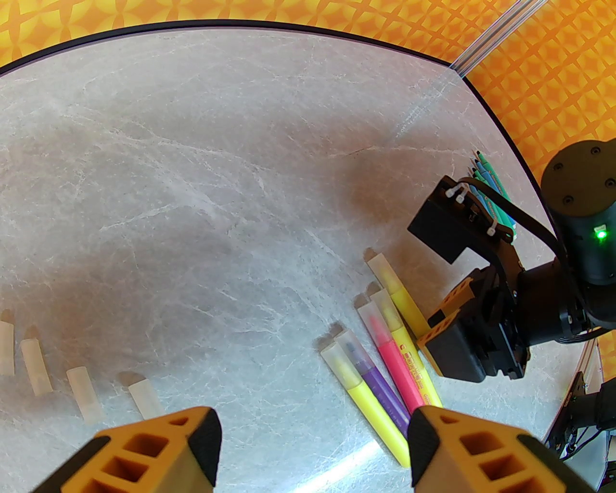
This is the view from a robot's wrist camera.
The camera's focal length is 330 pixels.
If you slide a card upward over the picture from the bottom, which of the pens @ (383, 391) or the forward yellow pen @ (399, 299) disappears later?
The forward yellow pen.
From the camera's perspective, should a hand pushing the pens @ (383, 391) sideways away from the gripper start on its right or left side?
Left.
